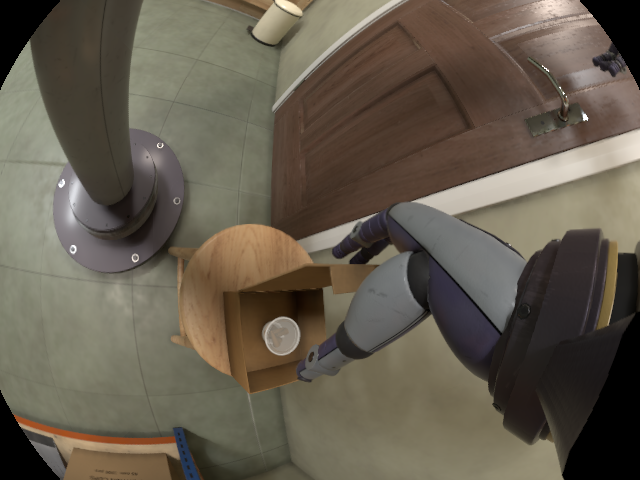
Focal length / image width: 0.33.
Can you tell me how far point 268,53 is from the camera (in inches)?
44.33

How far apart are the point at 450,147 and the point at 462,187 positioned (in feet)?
0.32

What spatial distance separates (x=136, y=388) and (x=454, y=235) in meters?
0.90

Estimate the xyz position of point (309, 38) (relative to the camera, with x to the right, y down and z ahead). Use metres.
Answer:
(-0.064, -1.231, 0.886)

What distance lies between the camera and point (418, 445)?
29.7cm

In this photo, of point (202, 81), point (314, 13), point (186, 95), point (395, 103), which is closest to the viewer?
point (395, 103)

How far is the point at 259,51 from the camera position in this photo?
1.07 metres

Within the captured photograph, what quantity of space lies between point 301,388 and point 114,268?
75.8 centimetres

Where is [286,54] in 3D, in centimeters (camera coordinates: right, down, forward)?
(-24.1, -133.3, 110.8)

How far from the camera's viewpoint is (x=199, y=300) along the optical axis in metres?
0.28

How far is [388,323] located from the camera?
8.0cm

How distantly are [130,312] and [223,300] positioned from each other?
51.3 centimetres

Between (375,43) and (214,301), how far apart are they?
90.8 centimetres

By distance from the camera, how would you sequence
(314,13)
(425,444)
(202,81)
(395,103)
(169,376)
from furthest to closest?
(314,13), (202,81), (169,376), (395,103), (425,444)

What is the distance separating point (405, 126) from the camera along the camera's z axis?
1.451ft

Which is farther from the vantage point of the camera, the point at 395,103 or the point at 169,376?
the point at 169,376

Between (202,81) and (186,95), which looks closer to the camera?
(186,95)

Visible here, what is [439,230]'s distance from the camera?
0.07 m

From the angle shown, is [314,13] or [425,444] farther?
[314,13]

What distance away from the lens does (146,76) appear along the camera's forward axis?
56.0 cm

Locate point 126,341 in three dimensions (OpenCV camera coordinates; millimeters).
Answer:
(-635, 333, 435)

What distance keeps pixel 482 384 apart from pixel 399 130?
58.9 centimetres

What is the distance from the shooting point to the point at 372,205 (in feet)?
1.66
